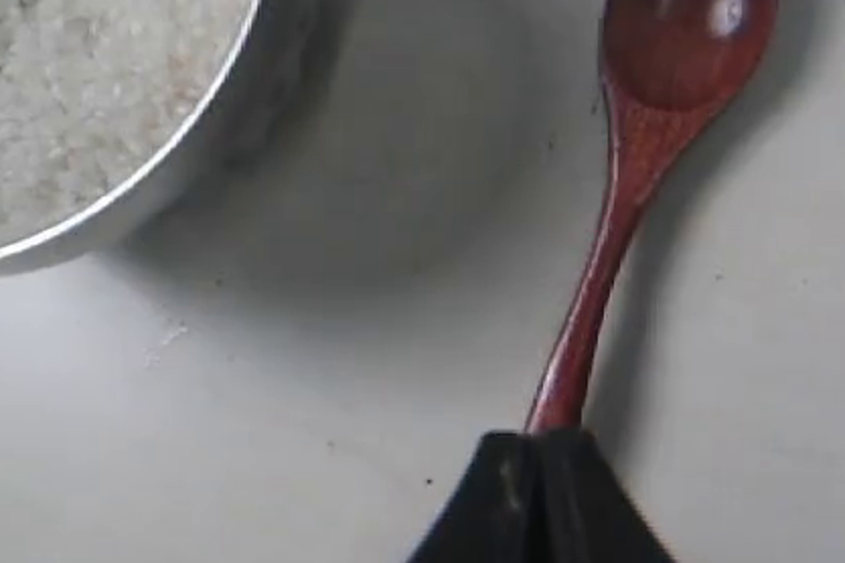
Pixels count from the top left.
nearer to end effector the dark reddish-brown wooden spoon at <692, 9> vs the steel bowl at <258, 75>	The steel bowl
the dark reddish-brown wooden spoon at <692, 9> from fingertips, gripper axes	Right: 36 mm, then up: 40 mm, then forward: 137 mm
